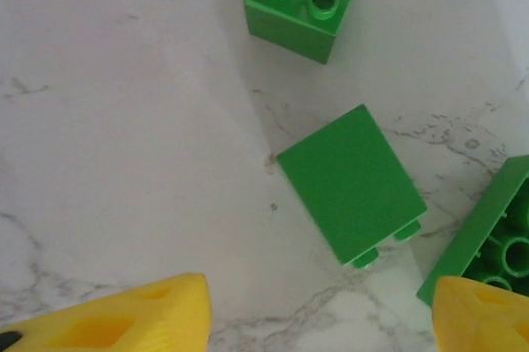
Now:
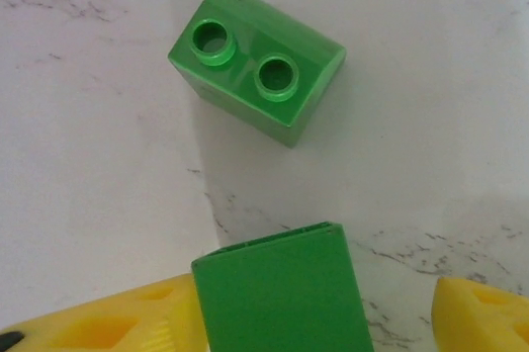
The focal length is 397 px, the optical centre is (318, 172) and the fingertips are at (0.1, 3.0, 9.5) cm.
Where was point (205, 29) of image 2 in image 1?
out of view
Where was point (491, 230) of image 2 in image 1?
[478, 106]
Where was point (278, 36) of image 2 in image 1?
out of view
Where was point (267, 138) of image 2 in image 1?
[306, 59]
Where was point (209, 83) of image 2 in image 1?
[275, 12]
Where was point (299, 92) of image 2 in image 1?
[339, 11]
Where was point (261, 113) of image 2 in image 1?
[313, 29]
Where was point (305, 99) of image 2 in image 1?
[344, 15]
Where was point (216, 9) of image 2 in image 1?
out of view
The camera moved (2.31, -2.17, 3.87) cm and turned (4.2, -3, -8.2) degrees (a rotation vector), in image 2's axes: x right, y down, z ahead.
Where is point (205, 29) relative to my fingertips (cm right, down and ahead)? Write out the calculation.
Same point in image 1: out of view, so can't triangulate
Depth ≈ 8.4 cm
Right of the camera = (x − centre x) × depth ÷ focal length = (205 − 318) × 8.4 ÷ 397 = -2.4 cm
Down from the camera = (y − centre y) × depth ÷ focal length = (29 − 172) × 8.4 ÷ 397 = -3.0 cm
Offset = (right, down, depth) − fingertips = (-2.4, -3.0, 8.4) − (0.1, 3.0, 9.5) = (-2.5, -6.0, -1.1) cm
Between the fingers? no
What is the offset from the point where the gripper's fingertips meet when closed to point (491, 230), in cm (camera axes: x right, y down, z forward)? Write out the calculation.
Same point in image 1: (478, 106)
Lens distortion: small
Without the rotation = (478, 106) rotated by (-4.2, 3, 8.2) degrees = (507, 160)
Parallax in y = 160 − 230 = -70 px
Pixels from centre = 160 − 172 = -12 px
Depth = (focal length × move down − pixels from centre × move ahead) ÷ parallax = (397 × (-2.17) − (-12) × 3.87) ÷ (-70) = (-861.49 − (-46.44)) ÷ (-70) = -815.05 ÷ (-70) = 11.6 cm
Right of the camera = (x − centre x) × depth ÷ focal length = (491 − 318) × 11.6 ÷ 397 = 5.1 cm
Down from the camera = (y − centre y) × depth ÷ focal length = (230 − 172) × 11.6 ÷ 397 = 1.7 cm
Offset = (right, down, depth) − fingertips = (5.1, 1.7, 11.6) − (0.1, 3.0, 9.5) = (5.0, -1.3, 2.1) cm
Between the fingers? no
